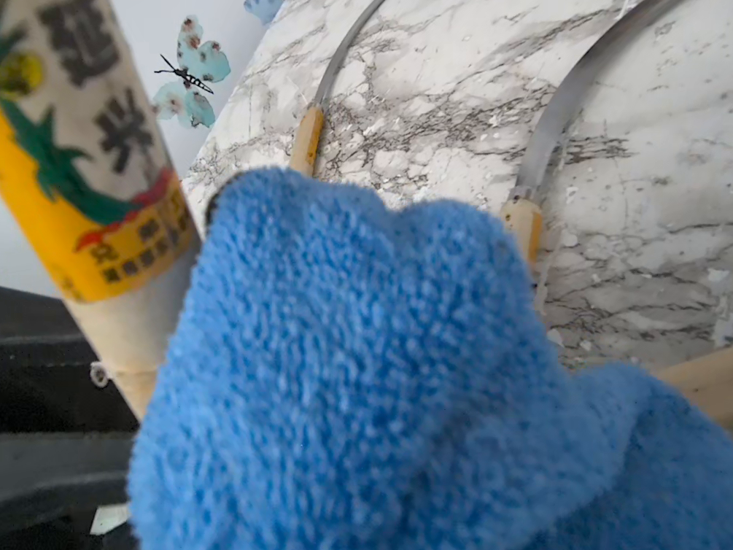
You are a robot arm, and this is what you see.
The actual distance between the spot at pixel (x=567, y=60) and the spot at pixel (x=20, y=517) is close to 33.2 cm.
From the viewpoint of this photo, the spot at pixel (x=645, y=245) is 23.2 cm away.
A string stretched from the spot at pixel (x=438, y=149) to the spot at pixel (x=402, y=190) would measure 3.6 cm.
Between the spot at pixel (x=456, y=133) and the spot at pixel (x=20, y=517), the lens is nearest to the spot at pixel (x=20, y=517).
Given the spot at pixel (x=567, y=60) and the spot at pixel (x=81, y=305), the farther one from the lens is the spot at pixel (x=567, y=60).
The spot at pixel (x=402, y=190) sits 35.0 cm from the camera.
In camera coordinates, the spot at pixel (x=438, y=149) has a depth of 34.4 cm.
The spot at pixel (x=645, y=245) and the spot at pixel (x=81, y=305) are 23.4 cm apart.
